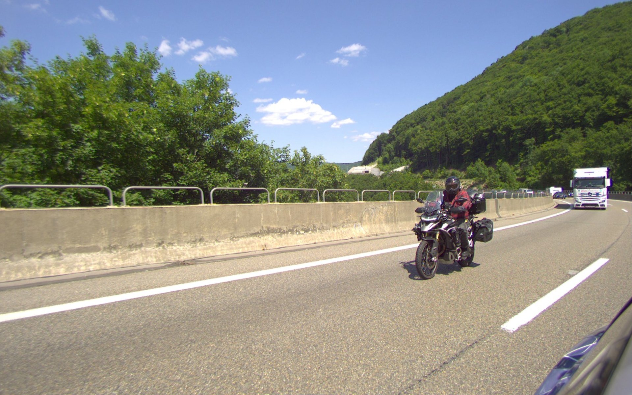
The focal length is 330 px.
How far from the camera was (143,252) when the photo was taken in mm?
6742

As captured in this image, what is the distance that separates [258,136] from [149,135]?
6440 millimetres

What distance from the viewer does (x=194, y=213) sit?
7.54 meters

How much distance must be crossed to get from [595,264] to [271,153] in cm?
1269

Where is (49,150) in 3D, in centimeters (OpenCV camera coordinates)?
(-805, -126, 1003)

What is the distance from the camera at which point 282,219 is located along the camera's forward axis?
359 inches

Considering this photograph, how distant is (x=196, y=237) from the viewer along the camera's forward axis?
754 centimetres

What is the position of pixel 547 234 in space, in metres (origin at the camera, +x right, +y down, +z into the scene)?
(8.43, 1.41, 11.70)

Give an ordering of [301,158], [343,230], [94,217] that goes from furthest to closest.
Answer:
1. [301,158]
2. [343,230]
3. [94,217]

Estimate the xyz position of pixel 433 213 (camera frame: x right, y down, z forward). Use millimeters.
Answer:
(2208, 350, 5932)

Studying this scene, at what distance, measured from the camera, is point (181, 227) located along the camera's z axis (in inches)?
289

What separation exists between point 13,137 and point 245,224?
872 centimetres

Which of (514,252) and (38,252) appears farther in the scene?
(514,252)

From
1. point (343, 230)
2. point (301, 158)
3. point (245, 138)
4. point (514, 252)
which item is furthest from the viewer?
point (301, 158)

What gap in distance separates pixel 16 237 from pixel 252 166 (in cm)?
1010

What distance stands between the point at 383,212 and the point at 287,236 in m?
4.47

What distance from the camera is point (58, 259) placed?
231 inches

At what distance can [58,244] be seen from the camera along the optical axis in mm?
5903

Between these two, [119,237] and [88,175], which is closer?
[119,237]

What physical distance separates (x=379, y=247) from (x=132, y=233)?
5985 millimetres

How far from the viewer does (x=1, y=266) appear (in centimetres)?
539

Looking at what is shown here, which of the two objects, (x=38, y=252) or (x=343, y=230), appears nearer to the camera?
(x=38, y=252)

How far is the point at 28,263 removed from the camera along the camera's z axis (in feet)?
18.4
